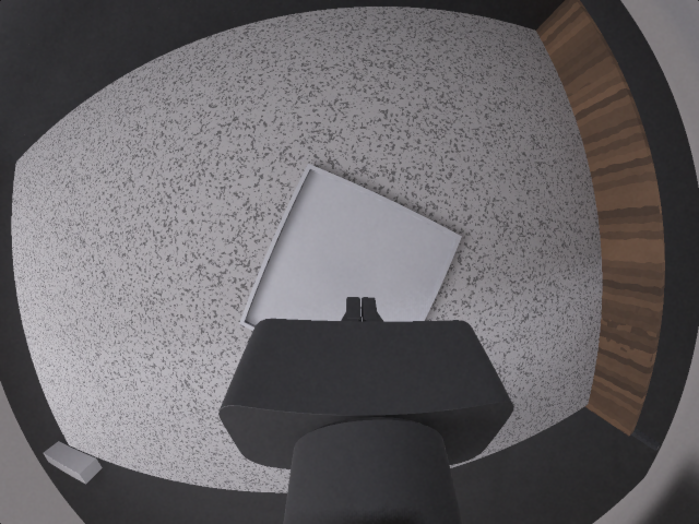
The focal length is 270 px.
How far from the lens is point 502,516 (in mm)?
1209

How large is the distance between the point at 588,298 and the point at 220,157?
2.474 ft

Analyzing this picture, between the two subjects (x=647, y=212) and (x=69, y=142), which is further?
(x=69, y=142)

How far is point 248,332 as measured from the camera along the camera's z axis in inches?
15.47

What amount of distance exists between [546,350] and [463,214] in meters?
0.327

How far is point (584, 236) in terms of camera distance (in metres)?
0.407

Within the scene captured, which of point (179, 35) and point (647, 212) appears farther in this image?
point (179, 35)

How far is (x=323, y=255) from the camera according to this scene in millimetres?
388

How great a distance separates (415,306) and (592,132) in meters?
0.534

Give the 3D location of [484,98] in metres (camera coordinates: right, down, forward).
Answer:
(0.244, -0.295, 0.386)

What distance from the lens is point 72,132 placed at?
1.156 feet

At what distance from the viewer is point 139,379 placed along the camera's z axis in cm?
39.0

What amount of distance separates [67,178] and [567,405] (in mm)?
1284

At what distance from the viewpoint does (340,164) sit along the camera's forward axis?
0.385 metres

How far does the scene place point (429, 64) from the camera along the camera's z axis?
0.380 metres

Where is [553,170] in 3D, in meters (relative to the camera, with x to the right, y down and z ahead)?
(0.391, -0.175, 0.398)
